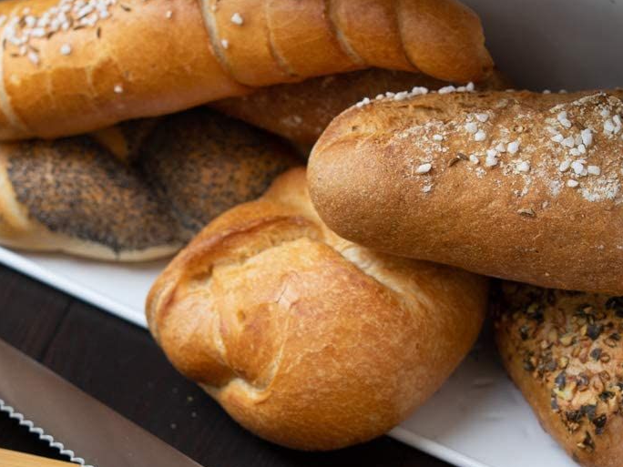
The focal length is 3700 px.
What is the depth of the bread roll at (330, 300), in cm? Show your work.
Edge pixels: (186, 245), (433, 395)
Physical span ≈ 8.3 cm
Apparent span = sqrt((433 - 186)^2 + (395 - 245)^2) = 289 px
Depth = focal length * physical span / apparent span = 3700 * 8.3 / 289 = 106.3 cm
